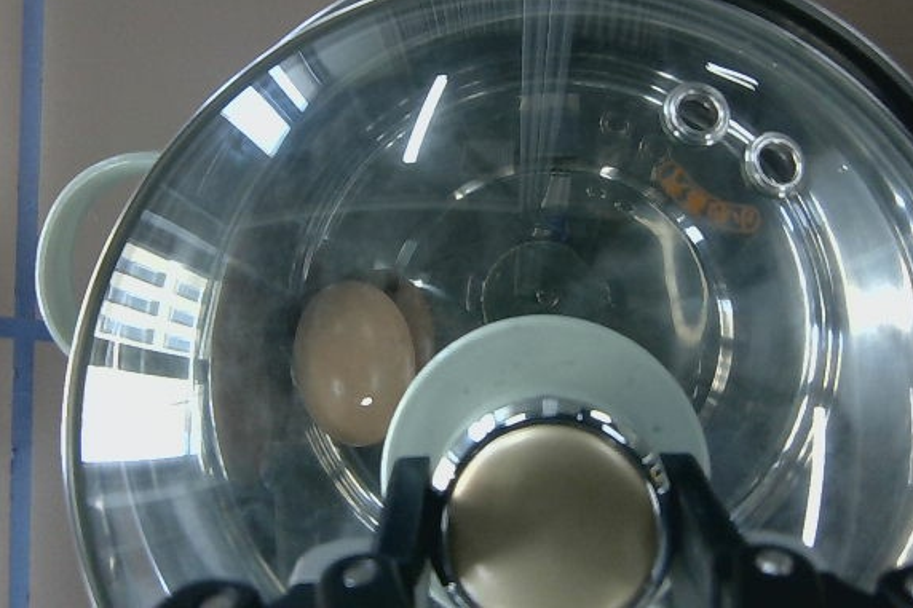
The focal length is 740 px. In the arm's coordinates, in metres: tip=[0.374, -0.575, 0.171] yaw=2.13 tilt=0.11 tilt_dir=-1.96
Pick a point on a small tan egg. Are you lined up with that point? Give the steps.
Small tan egg: pixel (353, 356)
Where the gripper would land: (543, 497)
Error right in the image ≈ -0.064 m
Error up in the image ≈ 0.014 m
Image right, in the arm's axes = (cos(yaw), sin(yaw)) = (cos(2.13), sin(2.13)) = (-0.531, 0.848)
Image up, in the arm's axes = (-sin(yaw), cos(yaw)) = (-0.848, -0.531)
Move = error right × image right + error up × image up = -0.064 × (-0.531, 0.848) + 0.014 × (-0.848, -0.531) = (0.022, -0.062) m
New position = tip + move = (0.374, -0.575) + (0.022, -0.062) = (0.396, -0.637) m
Length of the move = √(0.022² + (-0.062)²) = 0.066 m
Lined up (within 0.02 m)? 0.066 ≥ 0.02, so no
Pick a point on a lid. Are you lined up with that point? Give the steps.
Lid: pixel (634, 197)
Where the gripper would land: (543, 497)
Error right in the image ≈ 0.036 m
Error up in the image ≈ 0.068 m
Image right, in the arm's axes = (cos(yaw), sin(yaw)) = (cos(2.13), sin(2.13)) = (-0.531, 0.848)
Image up, in the arm's axes = (-sin(yaw), cos(yaw)) = (-0.848, -0.531)
Move = error right × image right + error up × image up = 0.036 × (-0.531, 0.848) + 0.068 × (-0.848, -0.531) = (-0.077, -0.006) m
New position = tip + move = (0.374, -0.575) + (-0.077, -0.006) = (0.297, -0.581) m
Length of the move = √((-0.077)² + (-0.006)²) = 0.077 m
Lined up (within 0.02 m)? 0.077 ≥ 0.02, so no
